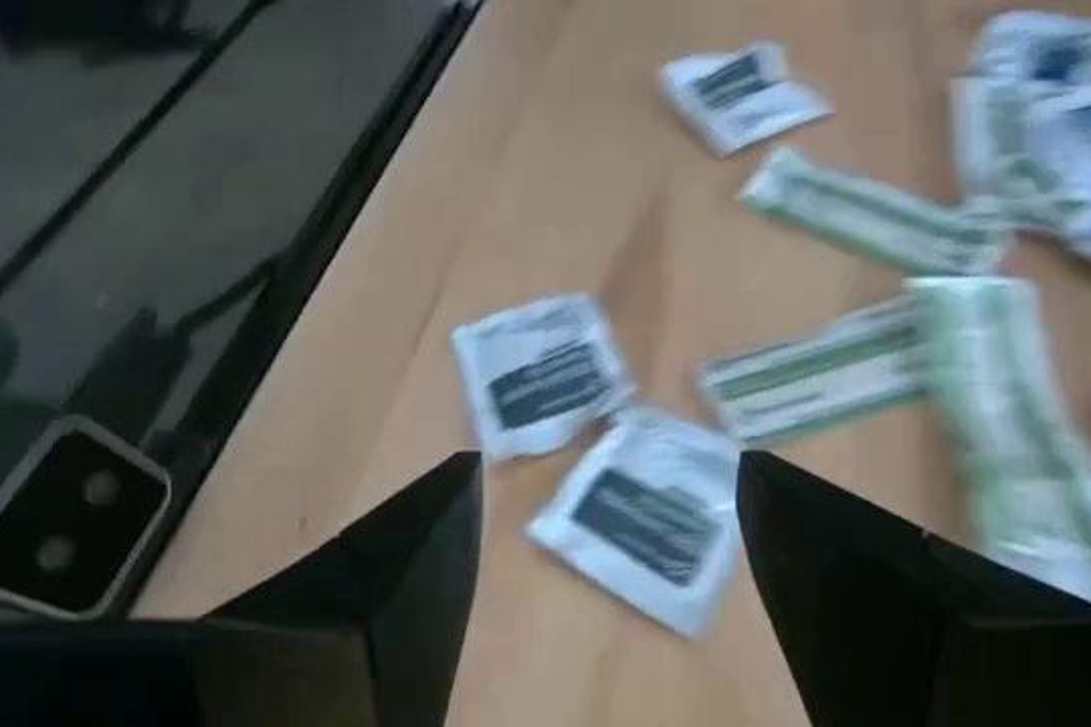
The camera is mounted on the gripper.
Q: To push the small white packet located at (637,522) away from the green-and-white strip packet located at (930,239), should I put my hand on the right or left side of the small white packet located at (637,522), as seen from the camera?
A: Right.
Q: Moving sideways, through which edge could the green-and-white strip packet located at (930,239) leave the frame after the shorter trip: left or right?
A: Right.
